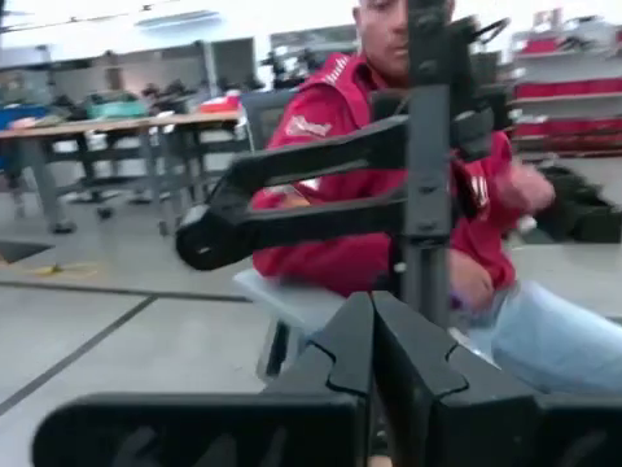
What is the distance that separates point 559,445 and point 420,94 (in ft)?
0.717

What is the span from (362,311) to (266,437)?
5.6 centimetres

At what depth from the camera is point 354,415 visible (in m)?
0.034

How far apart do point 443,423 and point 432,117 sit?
7.77 inches

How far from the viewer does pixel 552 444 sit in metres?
0.035

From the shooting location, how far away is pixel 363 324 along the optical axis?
0.083 m

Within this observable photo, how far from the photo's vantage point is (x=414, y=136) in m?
0.228

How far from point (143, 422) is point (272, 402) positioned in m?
0.011

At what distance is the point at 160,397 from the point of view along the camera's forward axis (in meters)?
0.035

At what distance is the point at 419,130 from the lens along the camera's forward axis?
0.228 metres

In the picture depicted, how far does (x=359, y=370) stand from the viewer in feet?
0.212

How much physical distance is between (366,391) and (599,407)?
0.104 feet

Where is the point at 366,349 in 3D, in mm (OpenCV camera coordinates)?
(10, 20, 72)

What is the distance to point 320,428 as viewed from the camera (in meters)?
0.035

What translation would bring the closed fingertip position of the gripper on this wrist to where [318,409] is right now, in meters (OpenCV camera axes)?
(-0.014, -0.005, -0.074)

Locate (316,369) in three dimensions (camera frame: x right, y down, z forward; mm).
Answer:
(1, 21, 65)

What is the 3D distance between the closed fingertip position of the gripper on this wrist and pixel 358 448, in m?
0.073

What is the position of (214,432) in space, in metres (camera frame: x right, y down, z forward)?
(-0.008, 0.017, 0.036)

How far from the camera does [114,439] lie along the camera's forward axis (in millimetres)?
36
